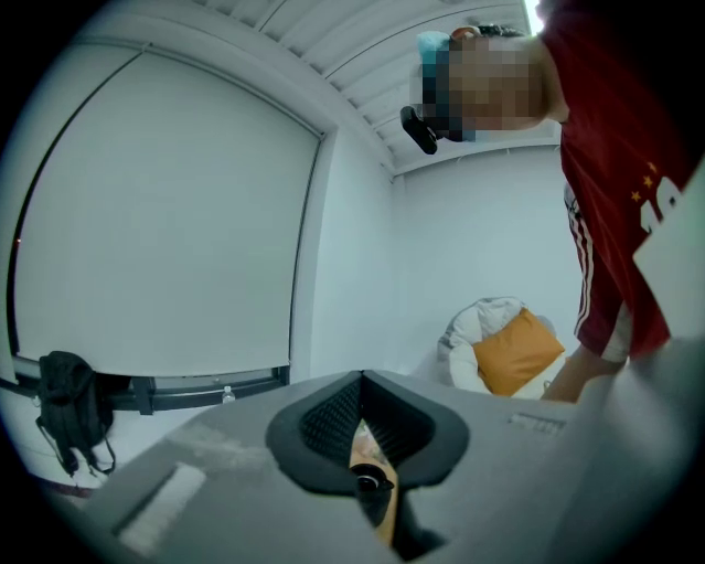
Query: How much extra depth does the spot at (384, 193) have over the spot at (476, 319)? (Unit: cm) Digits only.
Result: 71.0
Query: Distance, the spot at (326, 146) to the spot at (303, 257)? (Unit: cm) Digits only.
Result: 101.4
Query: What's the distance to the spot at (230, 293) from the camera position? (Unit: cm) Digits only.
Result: 77.9
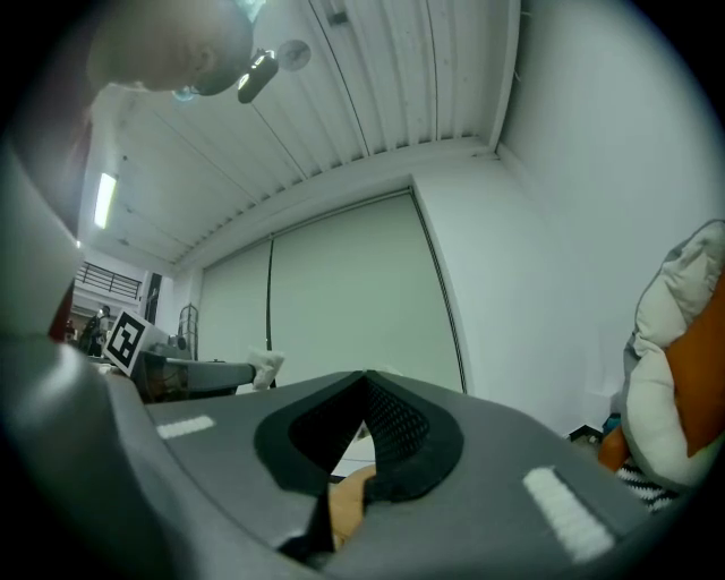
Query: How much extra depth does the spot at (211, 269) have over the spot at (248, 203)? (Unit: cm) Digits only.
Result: 61.6
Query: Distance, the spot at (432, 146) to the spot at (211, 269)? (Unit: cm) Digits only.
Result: 374.5
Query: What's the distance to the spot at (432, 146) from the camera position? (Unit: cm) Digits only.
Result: 135.8
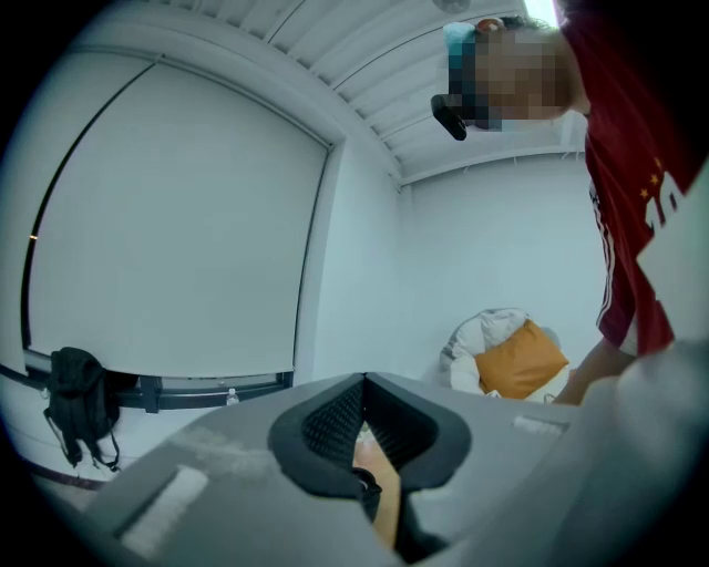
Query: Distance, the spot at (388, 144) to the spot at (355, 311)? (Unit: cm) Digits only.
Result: 185.6
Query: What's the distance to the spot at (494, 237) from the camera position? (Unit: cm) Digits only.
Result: 126.0
